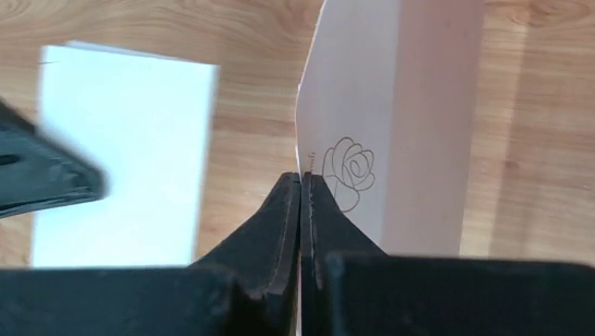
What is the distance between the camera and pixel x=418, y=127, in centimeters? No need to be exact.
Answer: 18 centimeters.
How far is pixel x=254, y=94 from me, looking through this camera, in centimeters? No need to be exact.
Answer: 39 centimeters.
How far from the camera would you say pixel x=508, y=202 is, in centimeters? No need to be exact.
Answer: 31 centimeters.
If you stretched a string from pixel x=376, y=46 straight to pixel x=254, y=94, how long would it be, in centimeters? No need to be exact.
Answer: 24 centimeters.
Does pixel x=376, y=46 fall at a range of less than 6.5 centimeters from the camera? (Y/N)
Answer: N.
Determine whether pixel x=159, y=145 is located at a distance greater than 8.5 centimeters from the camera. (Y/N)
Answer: Y.
